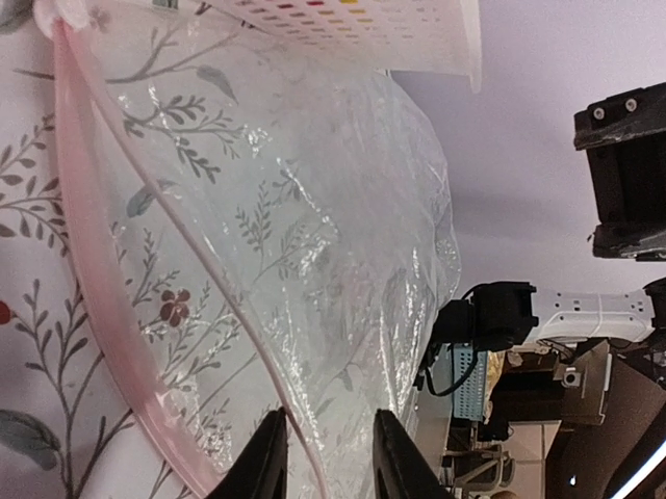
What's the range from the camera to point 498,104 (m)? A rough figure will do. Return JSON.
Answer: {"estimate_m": 0.47}
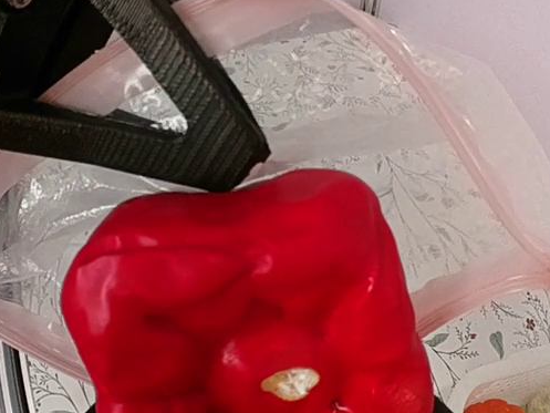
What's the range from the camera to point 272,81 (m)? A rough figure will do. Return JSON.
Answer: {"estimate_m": 0.56}
